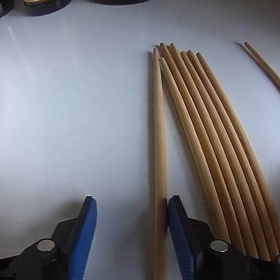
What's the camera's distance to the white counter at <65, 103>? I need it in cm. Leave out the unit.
16.7

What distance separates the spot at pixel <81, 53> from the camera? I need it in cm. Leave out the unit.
19.6

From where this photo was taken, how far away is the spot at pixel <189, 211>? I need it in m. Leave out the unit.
0.127

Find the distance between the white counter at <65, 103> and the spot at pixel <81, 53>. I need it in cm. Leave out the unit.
5.9

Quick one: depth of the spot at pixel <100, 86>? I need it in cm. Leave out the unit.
17.4

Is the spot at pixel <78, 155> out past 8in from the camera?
No.

